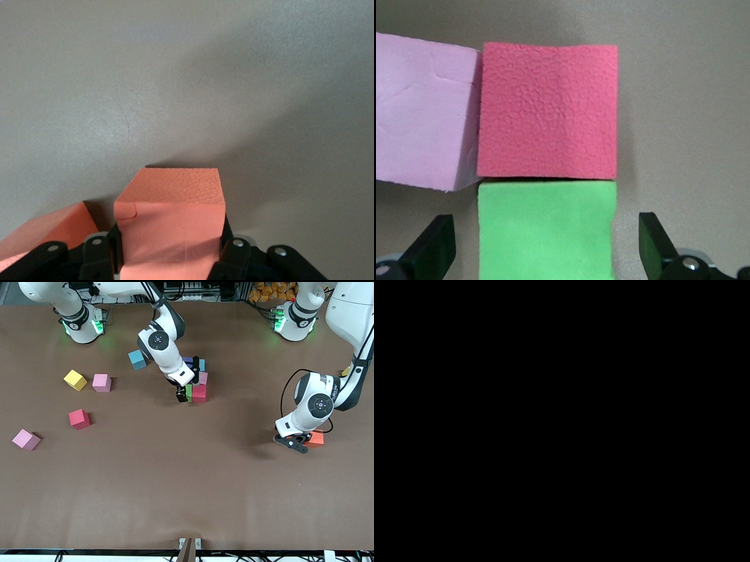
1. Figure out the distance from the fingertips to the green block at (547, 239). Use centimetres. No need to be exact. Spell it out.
four centimetres
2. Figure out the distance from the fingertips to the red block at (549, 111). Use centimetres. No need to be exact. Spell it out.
six centimetres
